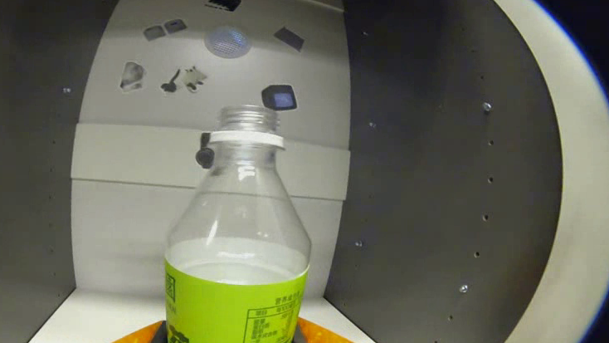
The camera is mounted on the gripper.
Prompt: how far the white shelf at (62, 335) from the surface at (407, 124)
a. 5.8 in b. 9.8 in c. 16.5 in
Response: c

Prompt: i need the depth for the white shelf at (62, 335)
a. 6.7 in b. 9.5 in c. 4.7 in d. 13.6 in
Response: c

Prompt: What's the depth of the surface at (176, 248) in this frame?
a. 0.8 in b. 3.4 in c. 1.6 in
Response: b

